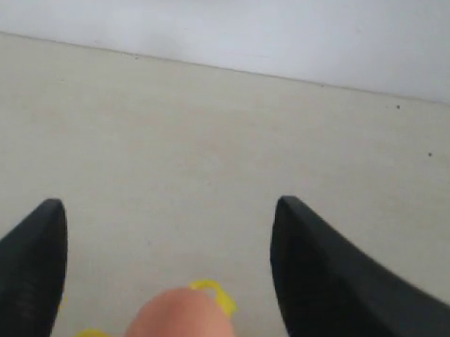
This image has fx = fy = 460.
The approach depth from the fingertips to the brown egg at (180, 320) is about 0.014 m.
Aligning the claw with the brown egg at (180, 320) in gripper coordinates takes 0.003 m to the right and 0.044 m down.
